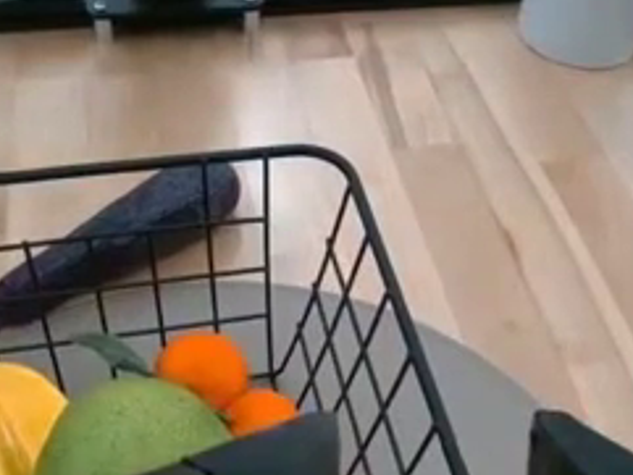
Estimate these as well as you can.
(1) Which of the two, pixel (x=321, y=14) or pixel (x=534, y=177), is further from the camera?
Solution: Of pixel (x=321, y=14) and pixel (x=534, y=177), the one sitting further away is pixel (x=321, y=14).
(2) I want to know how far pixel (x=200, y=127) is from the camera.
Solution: Judging by eye, pixel (x=200, y=127) is 586 millimetres from the camera.
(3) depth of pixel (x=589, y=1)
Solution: Looking through the camera, pixel (x=589, y=1) is about 628 millimetres away.
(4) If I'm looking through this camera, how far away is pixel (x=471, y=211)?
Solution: Pixel (x=471, y=211) is at a depth of 539 millimetres.
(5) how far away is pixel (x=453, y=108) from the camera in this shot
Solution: Judging by eye, pixel (x=453, y=108) is 615 millimetres from the camera.
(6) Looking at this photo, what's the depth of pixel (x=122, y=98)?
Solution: In this image, the depth of pixel (x=122, y=98) is roughly 606 millimetres.
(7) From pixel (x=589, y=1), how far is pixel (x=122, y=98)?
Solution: Measured in 3D, the distance from pixel (x=589, y=1) to pixel (x=122, y=98) is 342 millimetres.
